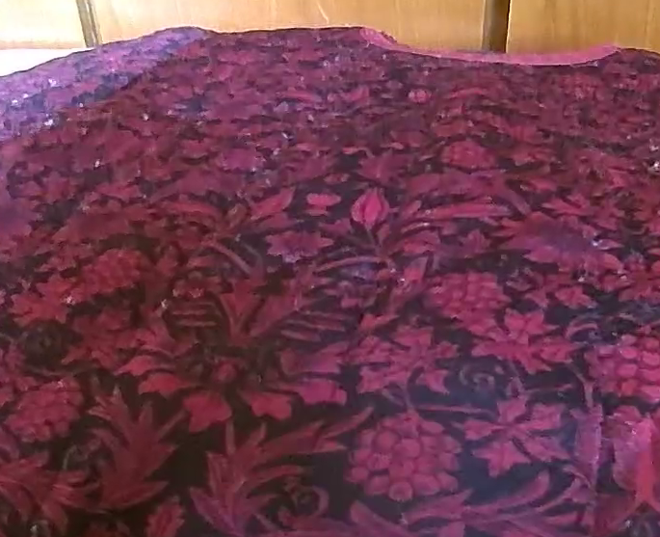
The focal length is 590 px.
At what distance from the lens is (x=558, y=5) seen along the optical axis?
1.367 feet

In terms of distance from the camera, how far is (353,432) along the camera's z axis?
123 millimetres

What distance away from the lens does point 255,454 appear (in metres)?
0.120

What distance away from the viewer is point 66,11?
522mm

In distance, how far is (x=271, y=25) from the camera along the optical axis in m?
0.501

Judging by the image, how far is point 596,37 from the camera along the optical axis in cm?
42.4

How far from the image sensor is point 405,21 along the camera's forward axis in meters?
0.464

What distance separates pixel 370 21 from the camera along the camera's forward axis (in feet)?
1.554
